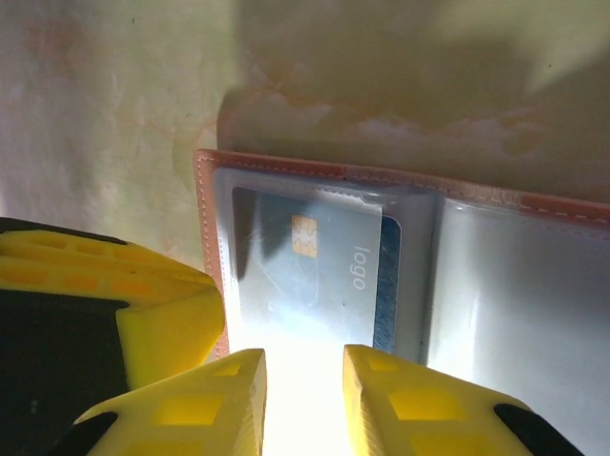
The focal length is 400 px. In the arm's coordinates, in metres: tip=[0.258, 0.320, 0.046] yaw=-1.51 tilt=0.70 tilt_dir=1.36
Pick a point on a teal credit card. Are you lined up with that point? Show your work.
Teal credit card: pixel (311, 266)
Spot straight below the gripper: (345, 332)
Offset right in the picture ~ -0.011 m
Offset up in the picture ~ 0.017 m
Picture right, in the arm's axes = (cos(yaw), sin(yaw)) = (cos(-1.51), sin(-1.51)) = (0.061, -0.998)
Picture up, in the arm's axes = (-sin(yaw), cos(yaw)) = (0.998, 0.061)
Move = offset right * picture right + offset up * picture up = -0.011 * (0.061, -0.998) + 0.017 * (0.998, 0.061) = (0.016, 0.012) m
New position = tip + move = (0.258, 0.320) + (0.016, 0.012) = (0.274, 0.332) m
Distance to move = sqrt(0.016**2 + 0.012**2) = 0.02000 m
Lined up (within 0.02 m)? 0.02000 >= 0.02, so no
